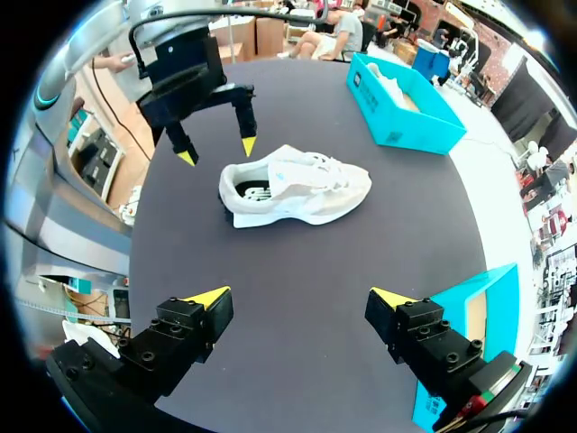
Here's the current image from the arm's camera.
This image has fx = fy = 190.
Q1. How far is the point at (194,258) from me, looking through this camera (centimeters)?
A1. 32.9 cm.

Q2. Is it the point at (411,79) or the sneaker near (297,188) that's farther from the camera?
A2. My answer is the point at (411,79).

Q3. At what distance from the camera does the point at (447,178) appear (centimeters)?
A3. That's 45.7 cm.

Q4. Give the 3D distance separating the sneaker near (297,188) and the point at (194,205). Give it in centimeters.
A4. Roughly 24.2 cm.

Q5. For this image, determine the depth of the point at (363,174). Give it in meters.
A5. The point at (363,174) sits about 0.349 m away.

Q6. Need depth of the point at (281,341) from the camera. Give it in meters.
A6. It's 0.291 m away.

